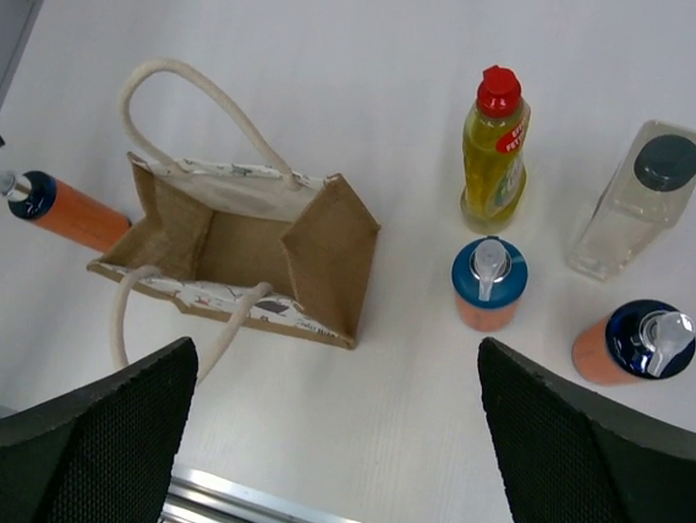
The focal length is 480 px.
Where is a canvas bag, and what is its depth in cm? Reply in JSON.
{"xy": [267, 246], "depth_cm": 56.2}
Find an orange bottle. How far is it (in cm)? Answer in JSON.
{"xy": [42, 200], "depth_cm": 49.7}
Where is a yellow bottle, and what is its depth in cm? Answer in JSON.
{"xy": [498, 118], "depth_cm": 34.0}
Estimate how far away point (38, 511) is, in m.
0.072
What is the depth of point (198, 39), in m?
0.679
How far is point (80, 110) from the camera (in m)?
0.703
